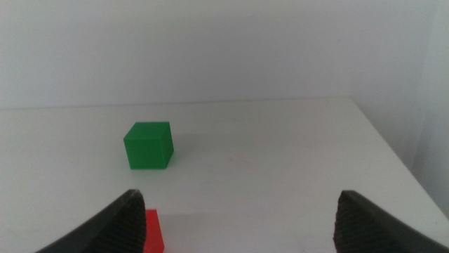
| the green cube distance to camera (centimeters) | 42.6 |
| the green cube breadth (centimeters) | 7.0 |
